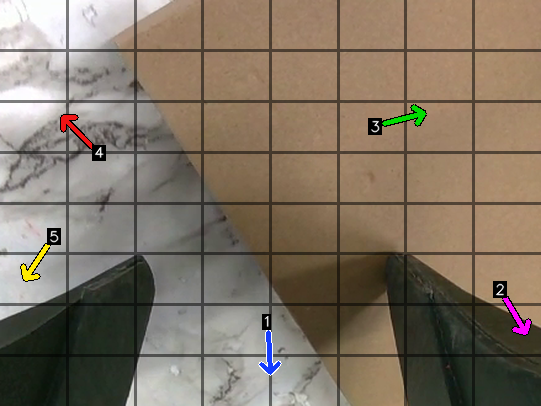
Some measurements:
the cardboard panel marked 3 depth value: 0.133 meters.
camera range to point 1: 0.185 meters.
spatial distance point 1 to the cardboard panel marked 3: 0.112 meters.
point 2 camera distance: 0.083 meters.
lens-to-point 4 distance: 0.139 meters.
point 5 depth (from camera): 0.149 meters.
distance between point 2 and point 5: 0.137 meters.
